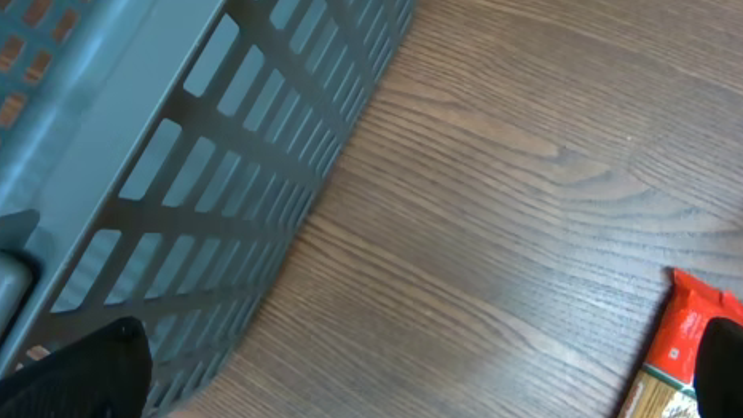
| left or right from the fingertips to the grey basket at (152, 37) | left |
| TCP vertical move in camera frame for the grey basket | up |
